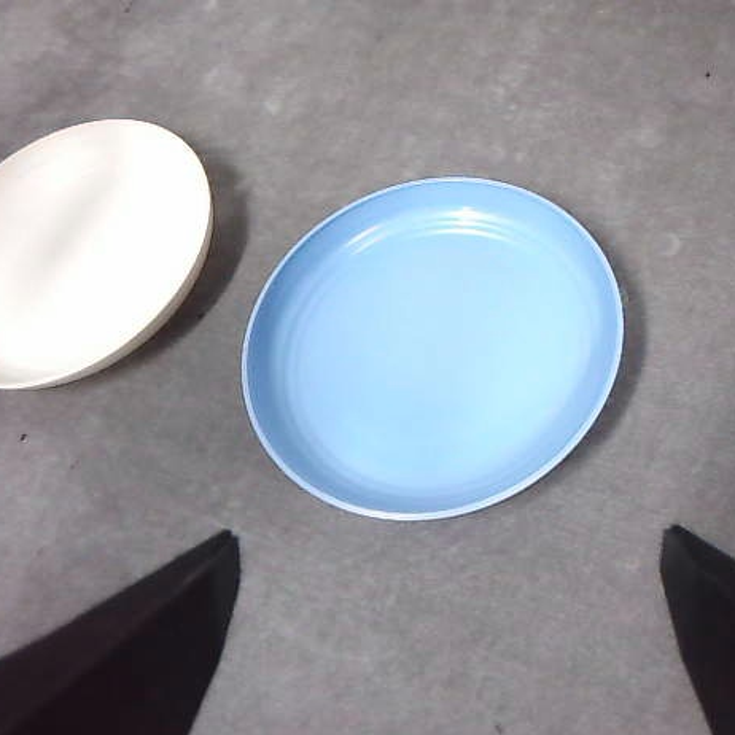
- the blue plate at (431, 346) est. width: 0.20 meters
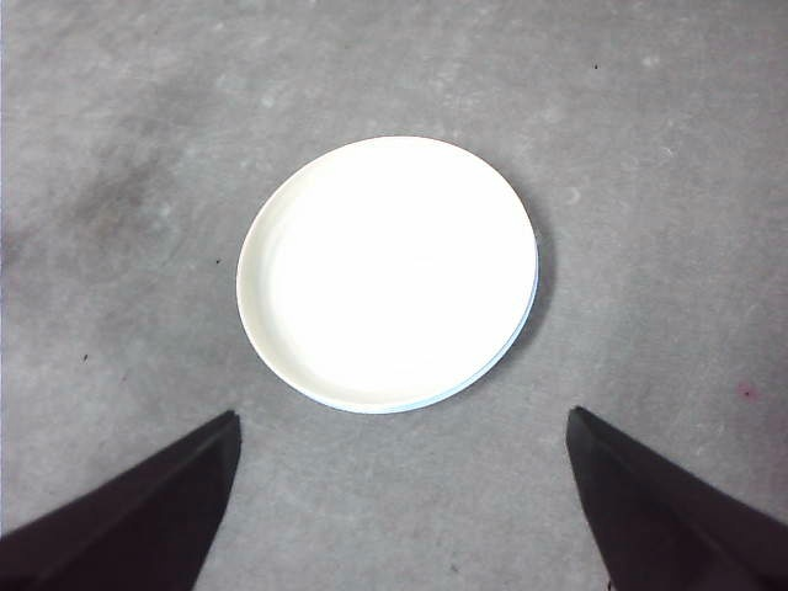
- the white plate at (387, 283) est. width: 0.20 meters
